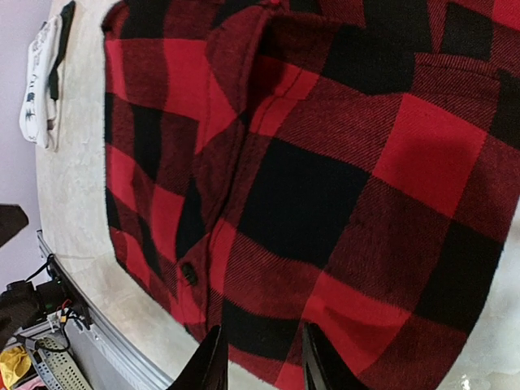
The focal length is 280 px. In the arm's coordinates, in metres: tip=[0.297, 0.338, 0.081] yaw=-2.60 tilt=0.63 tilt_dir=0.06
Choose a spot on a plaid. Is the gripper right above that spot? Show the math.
Plaid: pixel (313, 158)
Spot straight below the gripper: (293, 308)
Error right in the image ~ 0.008 m
Error up in the image ~ 0.063 m
Image right, in the arm's axes = (cos(yaw), sin(yaw)) = (cos(-2.60), sin(-2.60)) = (-0.857, -0.516)
Image up, in the arm's axes = (-sin(yaw), cos(yaw)) = (0.516, -0.857)
Move = error right * image right + error up * image up = 0.008 * (-0.857, -0.516) + 0.063 * (0.516, -0.857) = (0.026, -0.058) m
Goal = tip + move = (0.297, 0.338) + (0.026, -0.058) = (0.323, 0.280) m
Distance to move = sqrt(0.026**2 + (-0.058)**2) = 0.064 m
Lined up (within 0.02 m)? 0.064 >= 0.02, so no
